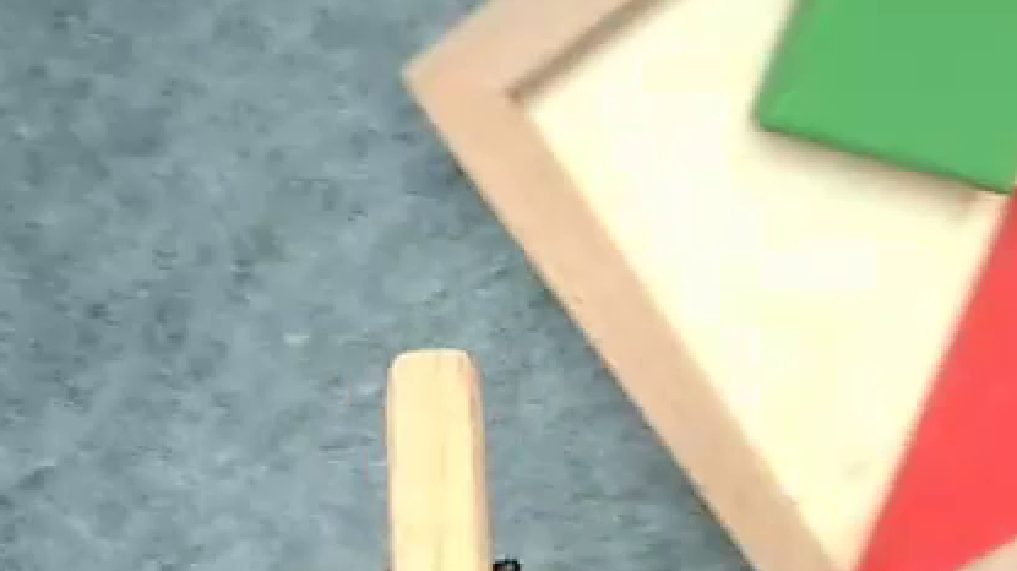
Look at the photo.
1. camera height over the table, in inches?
5.9in
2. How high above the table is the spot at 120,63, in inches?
0.0in
